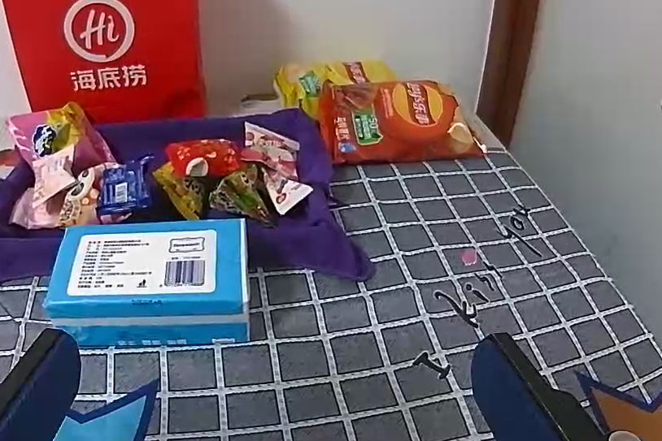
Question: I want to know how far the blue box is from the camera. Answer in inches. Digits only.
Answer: 14.1

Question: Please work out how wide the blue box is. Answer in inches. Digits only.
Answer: 3.9

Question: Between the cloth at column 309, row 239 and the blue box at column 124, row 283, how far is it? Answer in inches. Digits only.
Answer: 6.5

